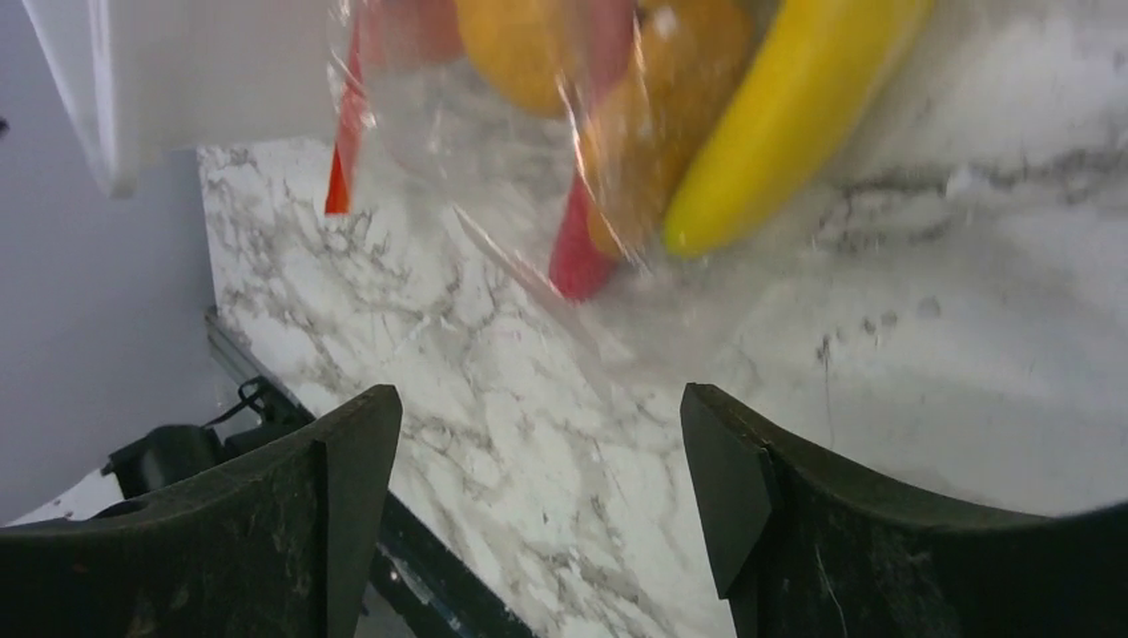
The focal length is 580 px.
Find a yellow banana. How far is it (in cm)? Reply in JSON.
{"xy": [840, 40], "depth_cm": 14.5}
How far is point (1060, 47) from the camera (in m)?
0.14
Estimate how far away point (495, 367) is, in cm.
33.4
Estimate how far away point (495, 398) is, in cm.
34.1
